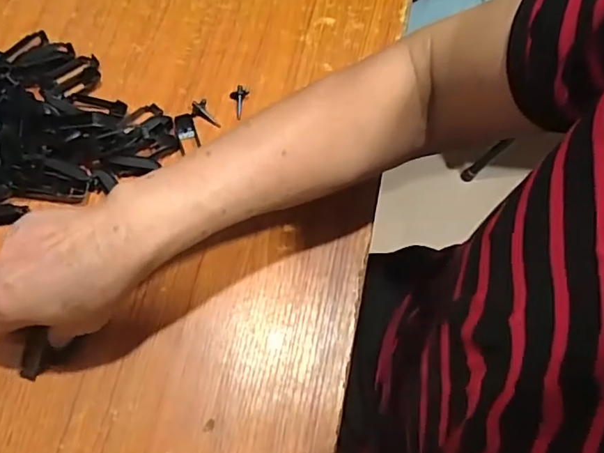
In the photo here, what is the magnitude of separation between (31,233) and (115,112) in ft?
0.561

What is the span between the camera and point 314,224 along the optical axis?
0.429m

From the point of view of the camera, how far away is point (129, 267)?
0.297 metres

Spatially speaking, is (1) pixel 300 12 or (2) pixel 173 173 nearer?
(2) pixel 173 173

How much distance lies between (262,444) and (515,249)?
0.678 ft

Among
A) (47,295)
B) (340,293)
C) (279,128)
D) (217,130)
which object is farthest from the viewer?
(217,130)

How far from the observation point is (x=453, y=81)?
324mm

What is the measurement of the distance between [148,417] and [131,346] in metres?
0.052

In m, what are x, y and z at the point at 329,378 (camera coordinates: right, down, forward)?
(0.018, 0.107, 0.383)

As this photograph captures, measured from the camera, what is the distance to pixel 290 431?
369mm

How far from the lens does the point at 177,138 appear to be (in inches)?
17.24

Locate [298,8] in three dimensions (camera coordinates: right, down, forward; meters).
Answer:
(-0.005, -0.204, 0.511)

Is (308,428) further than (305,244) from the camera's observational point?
No

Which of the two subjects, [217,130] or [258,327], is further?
[217,130]

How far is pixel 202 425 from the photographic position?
1.189 ft

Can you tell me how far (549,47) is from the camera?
0.292m

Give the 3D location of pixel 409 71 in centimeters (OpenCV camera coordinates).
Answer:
(6.3, -9.3, 33.5)

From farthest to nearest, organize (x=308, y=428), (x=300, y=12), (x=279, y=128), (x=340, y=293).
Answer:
(x=300, y=12) → (x=340, y=293) → (x=308, y=428) → (x=279, y=128)

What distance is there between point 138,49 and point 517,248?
0.366 m

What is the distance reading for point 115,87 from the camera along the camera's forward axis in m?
0.467

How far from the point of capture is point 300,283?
41.0 centimetres

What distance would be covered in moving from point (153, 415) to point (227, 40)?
0.328m

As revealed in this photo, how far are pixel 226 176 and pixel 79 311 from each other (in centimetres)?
11.8
